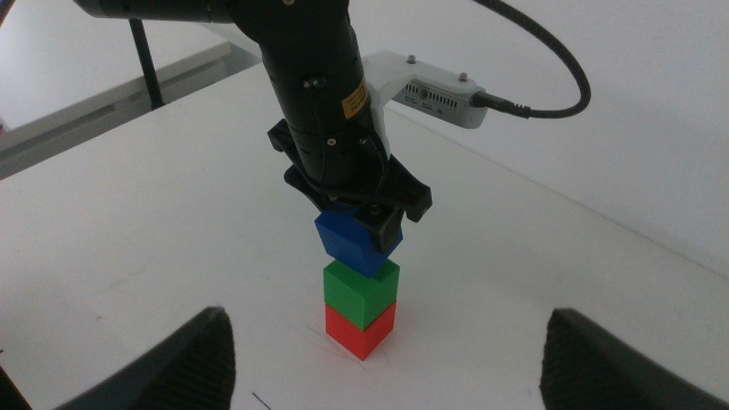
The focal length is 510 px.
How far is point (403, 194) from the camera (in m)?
0.345
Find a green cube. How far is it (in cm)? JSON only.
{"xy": [358, 296], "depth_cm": 44.6}
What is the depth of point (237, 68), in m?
1.027
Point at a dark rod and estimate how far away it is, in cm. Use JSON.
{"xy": [142, 38], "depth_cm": 78.6}
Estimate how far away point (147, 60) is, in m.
0.814
